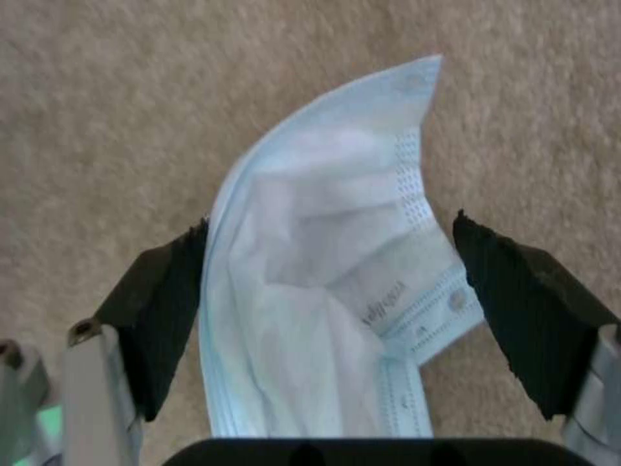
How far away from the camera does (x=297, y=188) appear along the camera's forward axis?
12.7 cm

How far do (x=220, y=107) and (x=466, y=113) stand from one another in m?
0.110

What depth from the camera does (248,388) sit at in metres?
0.116

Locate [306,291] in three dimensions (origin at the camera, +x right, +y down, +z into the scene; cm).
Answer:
(-0.2, 1.6, 12.0)

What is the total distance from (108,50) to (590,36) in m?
0.220

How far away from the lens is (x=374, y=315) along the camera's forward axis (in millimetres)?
127

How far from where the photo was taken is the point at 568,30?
0.135 metres

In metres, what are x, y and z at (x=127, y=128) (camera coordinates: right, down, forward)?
(-0.089, -0.038, 0.149)

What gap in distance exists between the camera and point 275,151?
124 mm

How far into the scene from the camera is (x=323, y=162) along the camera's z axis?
12.7 centimetres

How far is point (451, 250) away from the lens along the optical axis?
0.127 meters

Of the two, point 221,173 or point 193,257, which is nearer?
point 193,257

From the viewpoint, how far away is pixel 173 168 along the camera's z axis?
0.146 metres

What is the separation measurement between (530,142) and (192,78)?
0.153 m

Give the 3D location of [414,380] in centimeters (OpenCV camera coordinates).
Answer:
(4.0, 4.3, 12.2)

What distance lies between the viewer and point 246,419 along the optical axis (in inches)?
4.54

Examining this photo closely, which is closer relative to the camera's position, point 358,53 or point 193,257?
point 193,257

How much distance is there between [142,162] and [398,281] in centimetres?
12.4

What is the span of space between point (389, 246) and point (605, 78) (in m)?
0.107

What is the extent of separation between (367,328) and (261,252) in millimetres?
47
